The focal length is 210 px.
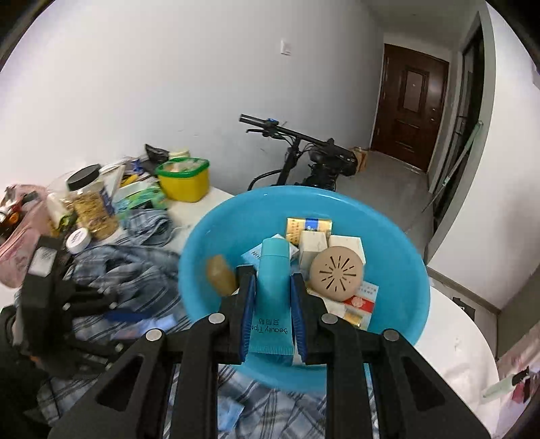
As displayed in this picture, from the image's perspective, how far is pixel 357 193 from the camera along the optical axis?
214.6cm

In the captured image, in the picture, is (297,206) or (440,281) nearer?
(297,206)

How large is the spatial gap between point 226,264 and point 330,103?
185.7cm

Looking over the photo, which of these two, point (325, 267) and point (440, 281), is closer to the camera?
point (325, 267)

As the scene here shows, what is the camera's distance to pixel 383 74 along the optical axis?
2.487 metres

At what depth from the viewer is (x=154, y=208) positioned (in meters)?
0.441

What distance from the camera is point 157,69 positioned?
1.676 ft

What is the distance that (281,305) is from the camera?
0.108m

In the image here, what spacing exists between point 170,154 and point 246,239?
0.438 m

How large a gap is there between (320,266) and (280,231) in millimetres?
133

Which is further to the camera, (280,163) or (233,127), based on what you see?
(280,163)

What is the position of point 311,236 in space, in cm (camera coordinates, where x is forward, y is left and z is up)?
(35.0, -7.3, -1.8)

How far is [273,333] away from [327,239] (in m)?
0.282

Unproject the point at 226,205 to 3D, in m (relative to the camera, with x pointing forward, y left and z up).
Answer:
(0.335, 0.070, 0.033)

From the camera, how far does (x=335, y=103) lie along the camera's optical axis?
1659 mm

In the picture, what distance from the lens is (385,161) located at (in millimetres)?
3073

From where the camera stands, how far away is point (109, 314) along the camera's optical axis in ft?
0.543

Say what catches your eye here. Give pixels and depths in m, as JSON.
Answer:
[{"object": "tan round disc", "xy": [338, 272], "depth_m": 0.281}, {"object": "teal tube", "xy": [273, 290], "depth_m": 0.111}, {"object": "blue basin", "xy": [405, 304], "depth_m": 0.217}, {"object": "bicycle", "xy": [291, 158], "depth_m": 0.821}]
